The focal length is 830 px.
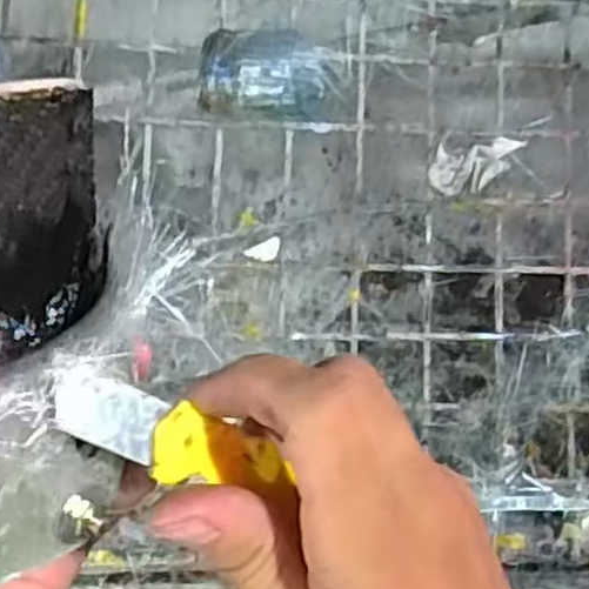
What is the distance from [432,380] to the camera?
63.1 centimetres

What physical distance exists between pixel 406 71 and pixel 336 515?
54.9 cm

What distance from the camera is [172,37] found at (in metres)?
0.719

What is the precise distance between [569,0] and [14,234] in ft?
1.937

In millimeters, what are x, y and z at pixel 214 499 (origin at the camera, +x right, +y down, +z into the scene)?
(-20, 53, 216)

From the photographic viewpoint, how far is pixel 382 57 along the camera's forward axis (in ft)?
2.293

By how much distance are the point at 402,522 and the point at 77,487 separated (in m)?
0.089

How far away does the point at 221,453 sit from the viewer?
0.237 m

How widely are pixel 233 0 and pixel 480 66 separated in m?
0.205

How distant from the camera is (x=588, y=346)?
0.614 m

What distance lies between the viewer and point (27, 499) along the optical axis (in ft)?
0.722

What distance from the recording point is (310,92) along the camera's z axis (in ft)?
2.260

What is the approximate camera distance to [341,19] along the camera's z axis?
0.706 meters

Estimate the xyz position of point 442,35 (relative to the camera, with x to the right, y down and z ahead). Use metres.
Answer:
(0.122, -0.206, 0.698)

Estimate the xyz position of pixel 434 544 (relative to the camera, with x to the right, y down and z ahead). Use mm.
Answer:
(37, 67, 212)

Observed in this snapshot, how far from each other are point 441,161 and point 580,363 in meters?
0.196

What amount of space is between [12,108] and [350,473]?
0.119 meters

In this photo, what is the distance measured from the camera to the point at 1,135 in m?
0.217
